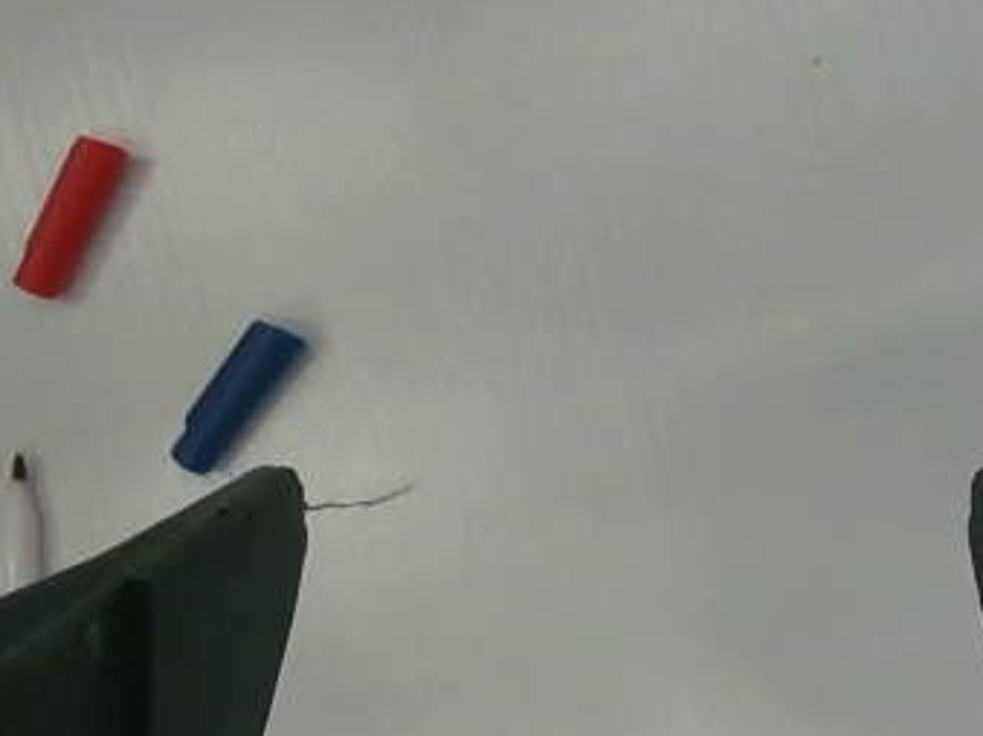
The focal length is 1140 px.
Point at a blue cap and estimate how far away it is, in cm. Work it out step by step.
Location: (239, 392)
Opposite edges: (181, 466), (282, 331)
Apparent span = √((282 - 181)² + (466 - 331)²) = 169 px
True span ≈ 4.0 cm
Distance from the camera = focal length · true span / apparent span = 1140 · 4.0 / 169 = 27.0 cm
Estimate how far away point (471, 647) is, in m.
0.271
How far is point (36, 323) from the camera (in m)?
0.283
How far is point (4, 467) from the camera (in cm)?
28.4
